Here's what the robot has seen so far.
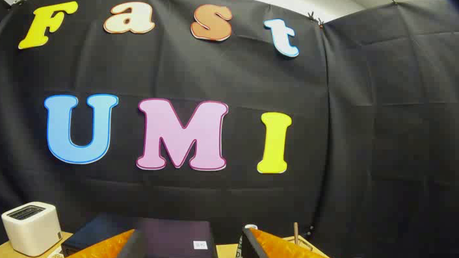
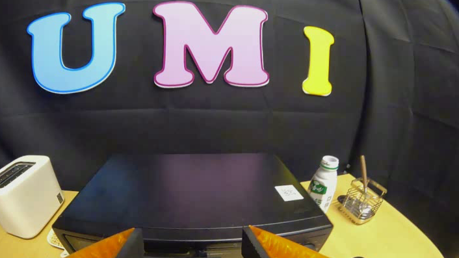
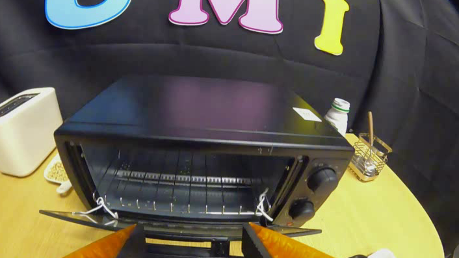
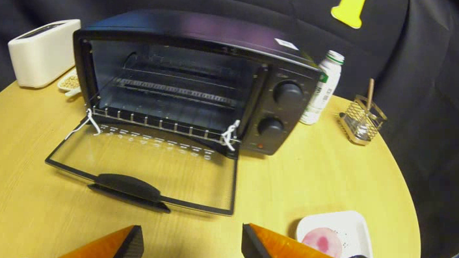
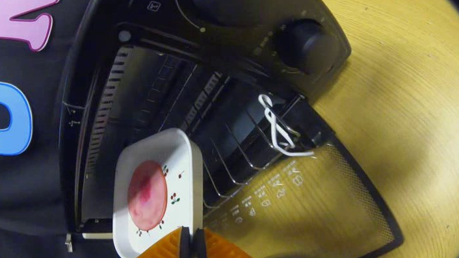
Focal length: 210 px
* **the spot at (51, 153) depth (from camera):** 0.508m
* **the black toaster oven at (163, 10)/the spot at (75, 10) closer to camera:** the black toaster oven at (163, 10)
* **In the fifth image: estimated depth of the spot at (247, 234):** 0.216m
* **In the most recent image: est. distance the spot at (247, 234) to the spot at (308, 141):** 0.145m
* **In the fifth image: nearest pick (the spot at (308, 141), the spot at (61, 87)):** the spot at (308, 141)
